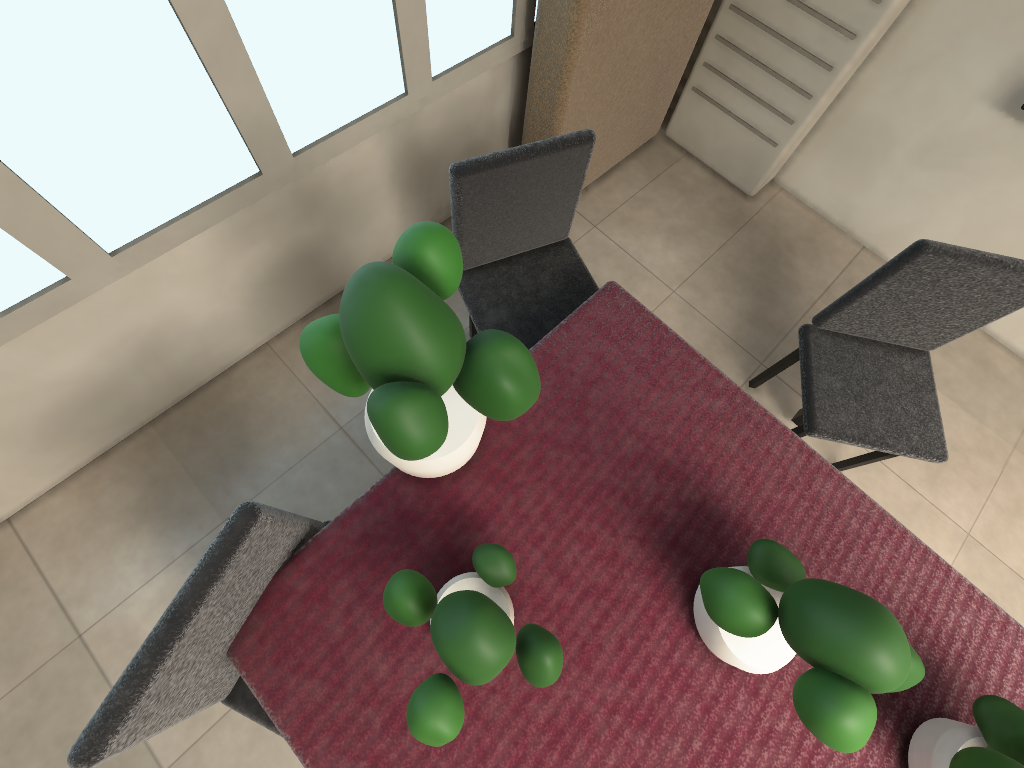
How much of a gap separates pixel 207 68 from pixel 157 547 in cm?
176.6

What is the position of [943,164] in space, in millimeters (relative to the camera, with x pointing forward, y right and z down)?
(2278, 2159, -1098)

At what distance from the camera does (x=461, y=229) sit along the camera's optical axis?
1621 mm

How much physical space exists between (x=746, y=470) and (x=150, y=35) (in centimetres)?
197.2

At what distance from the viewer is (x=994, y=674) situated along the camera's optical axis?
48.90 inches

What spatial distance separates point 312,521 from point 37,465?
1.362 m

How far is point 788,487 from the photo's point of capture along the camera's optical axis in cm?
139.4

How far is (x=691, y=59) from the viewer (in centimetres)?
282.1

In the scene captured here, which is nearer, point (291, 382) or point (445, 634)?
point (445, 634)

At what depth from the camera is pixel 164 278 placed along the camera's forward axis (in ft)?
5.312

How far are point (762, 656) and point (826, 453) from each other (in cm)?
153.4

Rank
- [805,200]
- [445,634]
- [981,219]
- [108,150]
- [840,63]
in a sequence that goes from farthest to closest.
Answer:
[805,200] > [981,219] > [840,63] > [108,150] > [445,634]

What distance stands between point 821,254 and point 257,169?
297.1cm

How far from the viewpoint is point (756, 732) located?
1.147m

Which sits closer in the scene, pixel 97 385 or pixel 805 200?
pixel 97 385

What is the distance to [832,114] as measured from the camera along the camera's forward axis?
247.8 centimetres

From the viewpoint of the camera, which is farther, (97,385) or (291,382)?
(291,382)

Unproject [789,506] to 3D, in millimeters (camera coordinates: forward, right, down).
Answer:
(1372, 836, 369)

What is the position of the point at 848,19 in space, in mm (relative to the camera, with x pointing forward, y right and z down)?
(1997, 1476, -1599)

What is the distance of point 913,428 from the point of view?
1.762 m

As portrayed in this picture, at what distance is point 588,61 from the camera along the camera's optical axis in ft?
6.144

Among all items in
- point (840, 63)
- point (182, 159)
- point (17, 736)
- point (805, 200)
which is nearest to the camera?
point (182, 159)

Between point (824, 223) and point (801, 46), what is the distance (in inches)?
41.66
